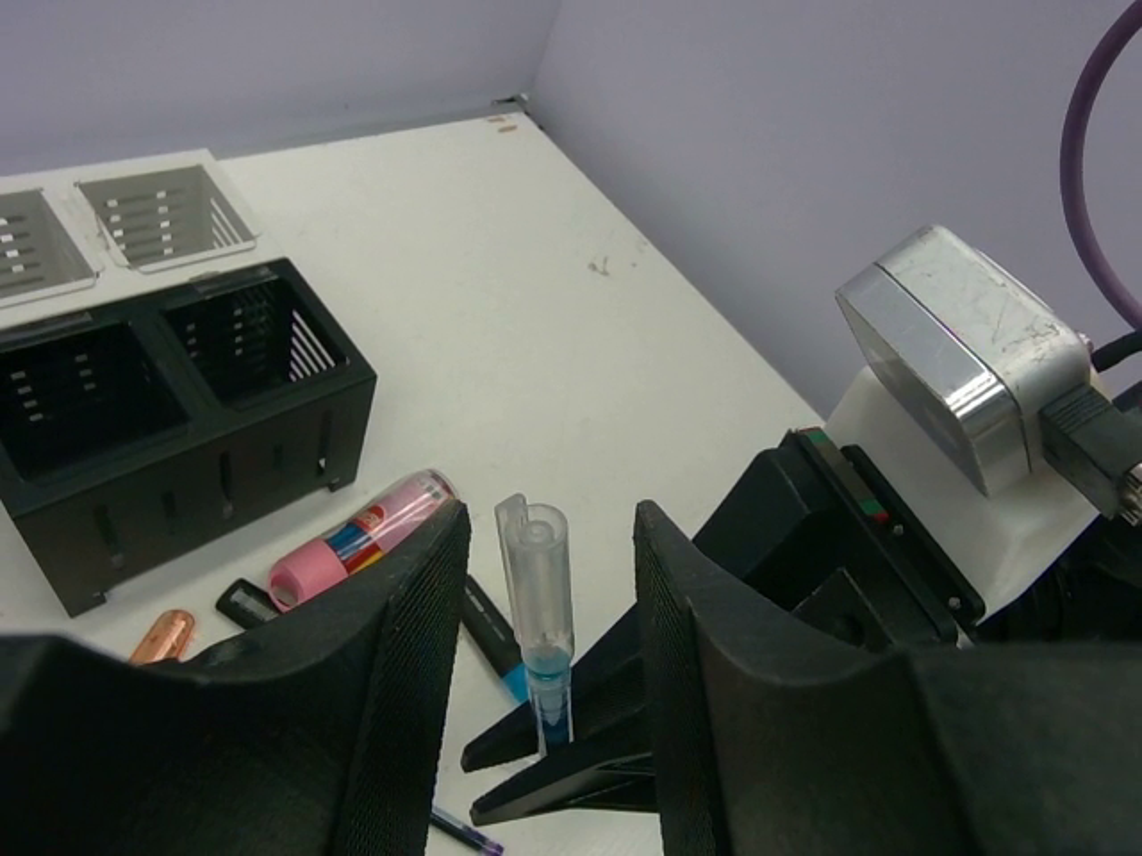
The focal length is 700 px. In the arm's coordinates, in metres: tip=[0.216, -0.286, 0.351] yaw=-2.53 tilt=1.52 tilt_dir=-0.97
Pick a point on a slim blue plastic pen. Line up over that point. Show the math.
Slim blue plastic pen: at (536, 589)
Spot straight below the gripper: (363, 824)
Gap right in the picture ~ -0.004 m
Gap up in the picture ~ -0.017 m (as if seen from straight overhead; perspective puts the point's pixel above the landing spot)
Picture right, in the arm's axes = (cos(yaw), sin(yaw)) = (cos(-2.53), sin(-2.53)) = (-0.819, -0.574)
Picture up, in the arm's axes = (-sin(yaw), cos(yaw)) = (0.574, -0.819)
Move = gap right * picture right + gap up * picture up = -0.004 * (-0.819, -0.574) + (-0.017) * (0.574, -0.819) = (-0.006, 0.016) m
Target = tip + move = (0.216, -0.286) + (-0.006, 0.016) = (0.210, -0.270) m
Length of the move = sqrt((-0.006)**2 + 0.016**2) = 0.017 m
Lined up already (within 0.02 m)? 0.017 < 0.02, so yes
